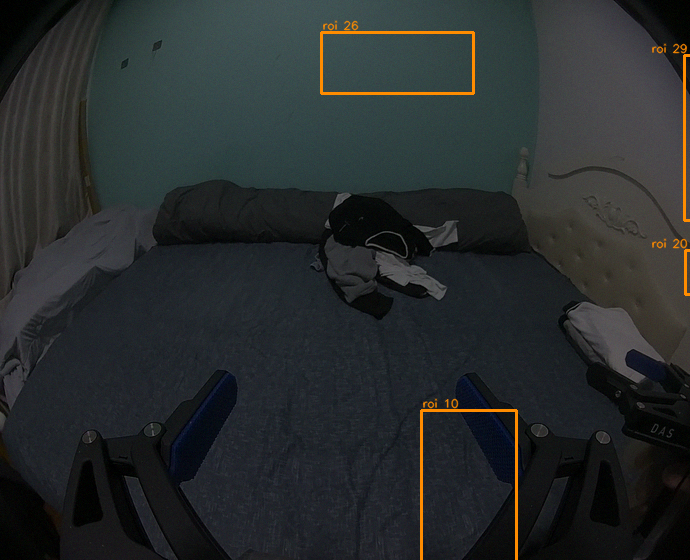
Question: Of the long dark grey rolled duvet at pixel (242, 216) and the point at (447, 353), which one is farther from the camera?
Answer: the long dark grey rolled duvet at pixel (242, 216)

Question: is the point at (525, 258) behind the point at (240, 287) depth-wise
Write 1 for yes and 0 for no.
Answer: 1

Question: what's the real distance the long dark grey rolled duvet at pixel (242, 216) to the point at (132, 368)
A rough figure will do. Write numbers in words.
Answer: seventy-six centimetres

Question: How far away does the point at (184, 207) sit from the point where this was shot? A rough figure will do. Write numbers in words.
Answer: ninety-seven centimetres

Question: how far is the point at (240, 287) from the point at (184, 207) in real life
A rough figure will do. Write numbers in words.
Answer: fifty-five centimetres

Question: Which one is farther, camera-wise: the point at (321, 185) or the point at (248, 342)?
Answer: the point at (321, 185)

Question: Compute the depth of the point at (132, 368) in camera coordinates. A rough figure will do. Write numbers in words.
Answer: forty-six centimetres

